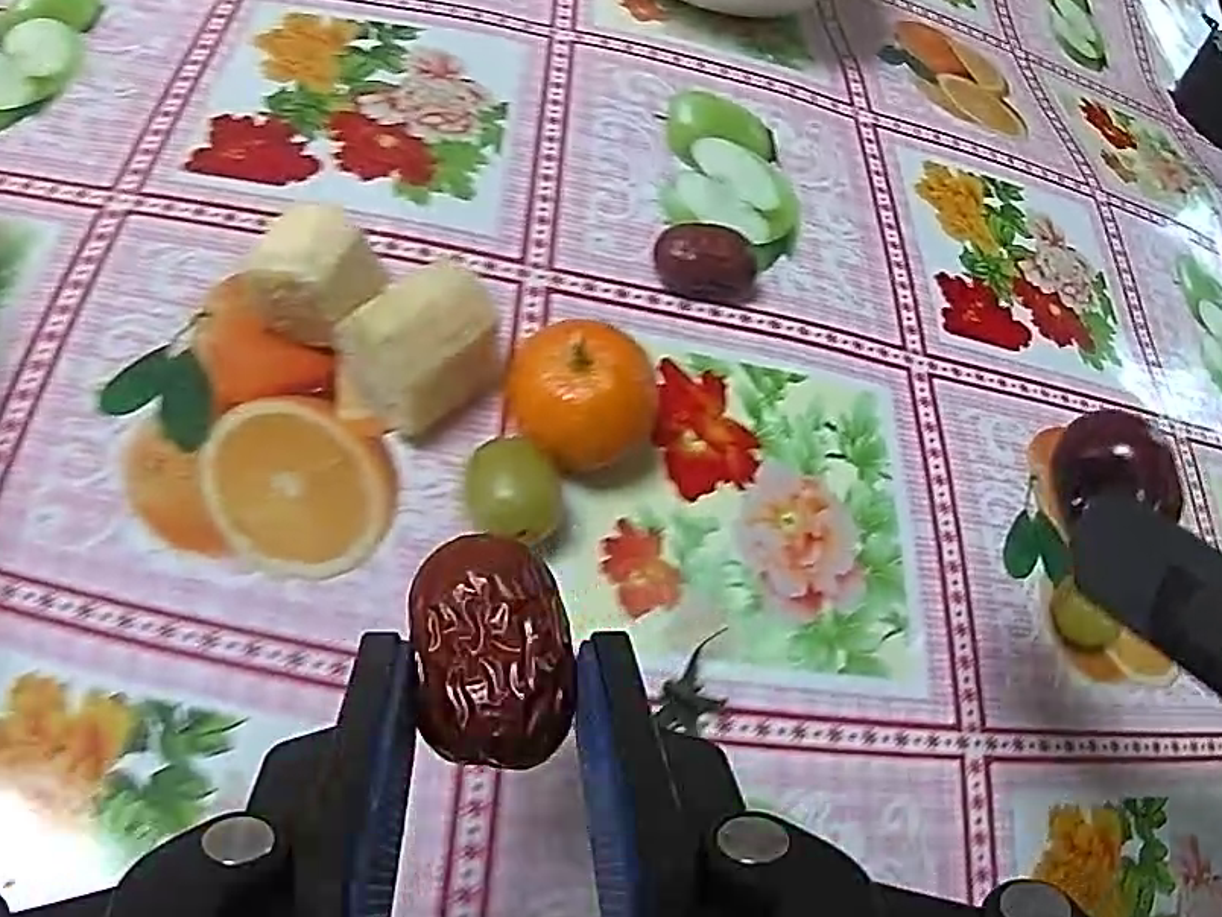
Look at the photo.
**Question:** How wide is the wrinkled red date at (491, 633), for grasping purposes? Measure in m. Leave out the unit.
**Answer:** 0.020

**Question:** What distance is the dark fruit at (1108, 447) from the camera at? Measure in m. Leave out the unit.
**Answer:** 0.140

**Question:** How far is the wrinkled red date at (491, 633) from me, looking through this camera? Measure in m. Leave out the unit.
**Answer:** 0.118

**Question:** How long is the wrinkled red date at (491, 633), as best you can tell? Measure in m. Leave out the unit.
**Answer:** 0.031

